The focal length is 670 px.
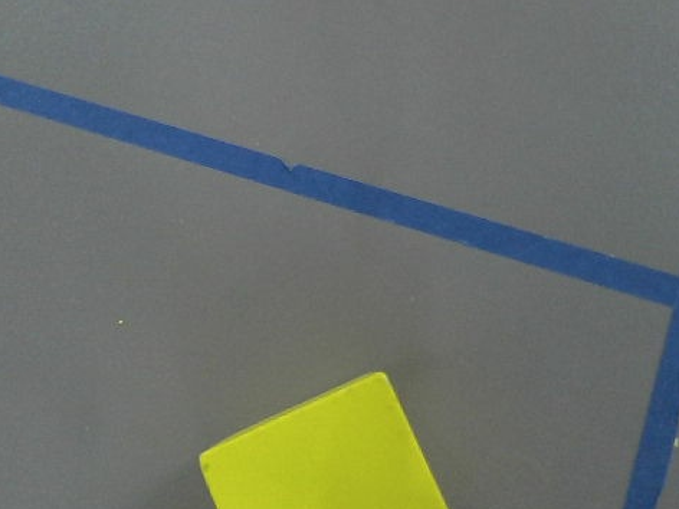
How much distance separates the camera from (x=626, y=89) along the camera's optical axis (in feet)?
0.741

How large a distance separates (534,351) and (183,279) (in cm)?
11.3

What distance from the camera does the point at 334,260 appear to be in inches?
8.51

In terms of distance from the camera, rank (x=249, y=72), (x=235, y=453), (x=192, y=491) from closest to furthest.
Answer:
(x=235, y=453), (x=192, y=491), (x=249, y=72)

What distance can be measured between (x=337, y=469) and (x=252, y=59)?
5.53 inches

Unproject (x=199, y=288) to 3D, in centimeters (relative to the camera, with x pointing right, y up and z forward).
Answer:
(-4.6, -1.1, 21.5)

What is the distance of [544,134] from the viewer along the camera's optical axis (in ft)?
0.732

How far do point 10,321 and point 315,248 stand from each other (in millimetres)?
103

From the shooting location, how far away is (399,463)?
0.509 feet

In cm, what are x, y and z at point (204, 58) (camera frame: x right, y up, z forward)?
(-4.6, 6.7, 22.8)

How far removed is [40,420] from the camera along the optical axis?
208 millimetres

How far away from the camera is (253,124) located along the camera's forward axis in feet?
0.734

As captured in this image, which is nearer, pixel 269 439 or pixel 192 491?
pixel 269 439

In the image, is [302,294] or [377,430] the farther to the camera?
[302,294]

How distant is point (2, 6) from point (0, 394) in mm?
136

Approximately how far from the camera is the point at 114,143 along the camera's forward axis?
223mm

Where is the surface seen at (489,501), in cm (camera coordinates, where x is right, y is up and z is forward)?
(4.5, -7.5, 20.4)

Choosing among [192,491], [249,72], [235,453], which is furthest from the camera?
[249,72]

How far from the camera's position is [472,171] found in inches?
8.71

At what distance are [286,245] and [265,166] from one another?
28mm

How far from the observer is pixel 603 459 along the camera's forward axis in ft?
0.677

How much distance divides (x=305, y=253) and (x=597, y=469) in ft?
0.363

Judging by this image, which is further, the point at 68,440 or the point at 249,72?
the point at 249,72
